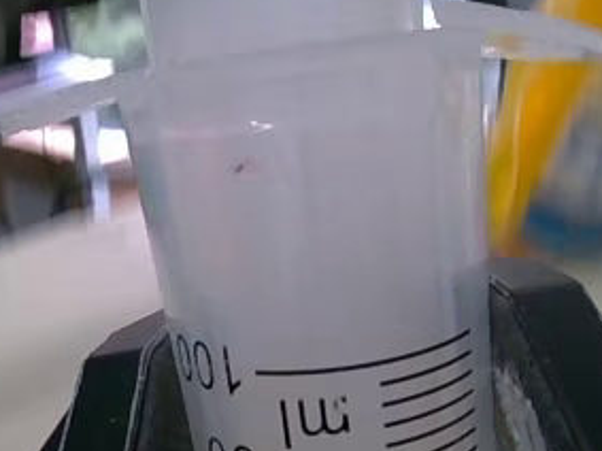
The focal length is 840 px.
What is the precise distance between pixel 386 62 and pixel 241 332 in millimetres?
27

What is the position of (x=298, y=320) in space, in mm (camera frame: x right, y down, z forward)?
(0, 9, 76)

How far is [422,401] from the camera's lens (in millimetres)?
79

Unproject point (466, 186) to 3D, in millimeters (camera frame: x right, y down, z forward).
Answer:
(15, -3, 79)

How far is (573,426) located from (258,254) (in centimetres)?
3.0

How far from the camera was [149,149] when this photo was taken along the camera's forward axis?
0.254 feet

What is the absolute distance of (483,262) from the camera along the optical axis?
0.08 metres

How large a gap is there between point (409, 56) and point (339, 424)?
0.03 m

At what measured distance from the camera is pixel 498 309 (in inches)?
3.23

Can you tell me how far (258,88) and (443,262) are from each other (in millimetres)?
23

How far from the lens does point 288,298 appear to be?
0.07 m

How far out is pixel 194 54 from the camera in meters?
0.08

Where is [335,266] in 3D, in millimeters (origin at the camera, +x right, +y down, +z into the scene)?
(3, 4, 75)

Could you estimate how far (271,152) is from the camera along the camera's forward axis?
0.241 feet

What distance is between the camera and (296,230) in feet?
0.24

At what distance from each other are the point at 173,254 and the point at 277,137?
0.01m

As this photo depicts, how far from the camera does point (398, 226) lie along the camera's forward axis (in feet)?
0.25
